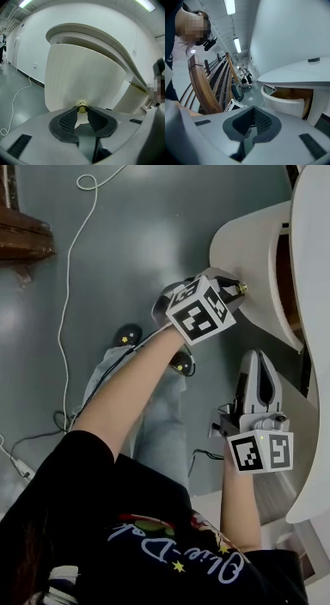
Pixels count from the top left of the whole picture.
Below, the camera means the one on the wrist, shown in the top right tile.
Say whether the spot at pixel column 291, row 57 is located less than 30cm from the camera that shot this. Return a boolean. False
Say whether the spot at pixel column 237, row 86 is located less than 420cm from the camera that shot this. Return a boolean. True
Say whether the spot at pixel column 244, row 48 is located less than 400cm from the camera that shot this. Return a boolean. True
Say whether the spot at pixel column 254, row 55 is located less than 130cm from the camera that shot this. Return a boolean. False
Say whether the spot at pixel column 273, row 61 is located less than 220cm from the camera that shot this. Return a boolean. True
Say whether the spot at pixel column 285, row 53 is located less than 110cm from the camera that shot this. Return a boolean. True
